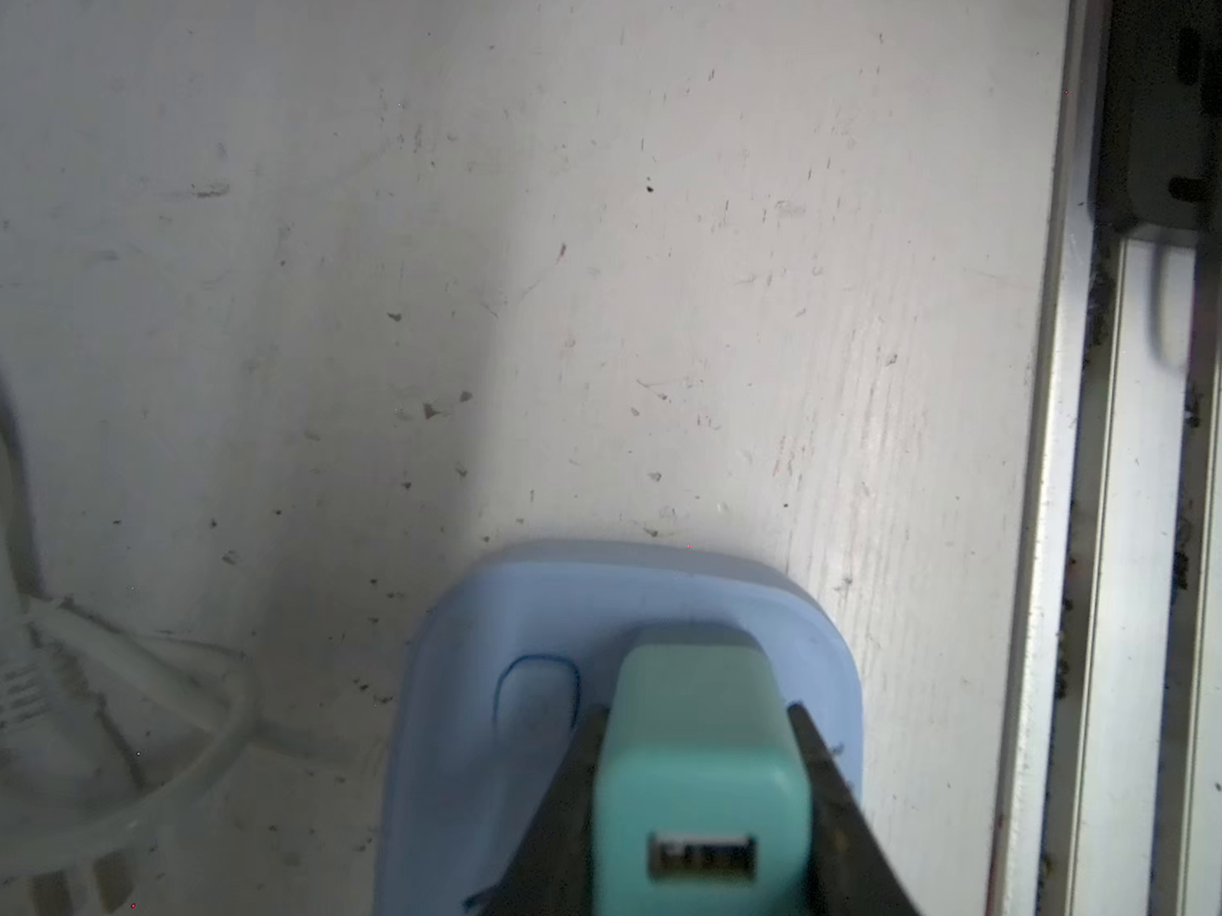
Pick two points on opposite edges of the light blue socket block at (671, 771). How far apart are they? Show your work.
True span ≈ 2.5 cm
Opposite edges: (598, 771), (805, 771)
Span in pixels = 805 - 598 = 207 px
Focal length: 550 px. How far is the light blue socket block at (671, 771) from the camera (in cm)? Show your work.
Depth = focal length * true span / span in pixels = 550 * 2.5 / 207 = 6.6 cm
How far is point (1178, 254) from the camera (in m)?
0.15
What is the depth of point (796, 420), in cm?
14.8
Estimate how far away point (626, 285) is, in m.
0.15
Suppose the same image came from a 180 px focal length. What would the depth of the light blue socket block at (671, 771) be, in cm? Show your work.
Depth = focal length * true span / span in pixels = 180 * 2.5 / 207 = 2.2 cm
